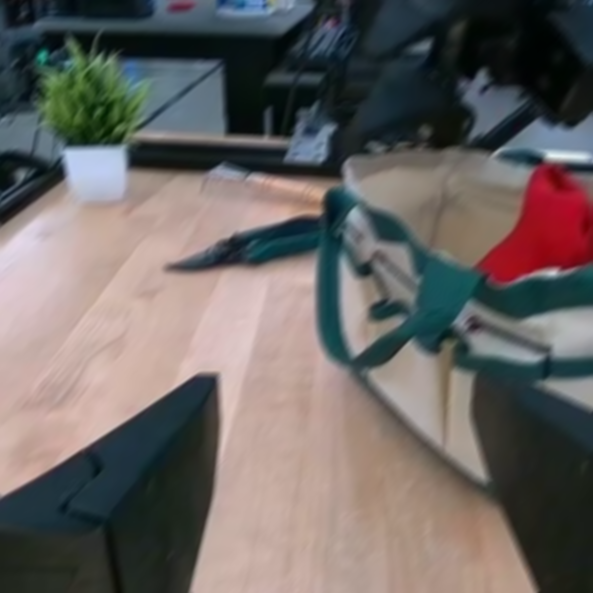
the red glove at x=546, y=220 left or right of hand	right
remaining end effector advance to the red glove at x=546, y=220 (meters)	0.21
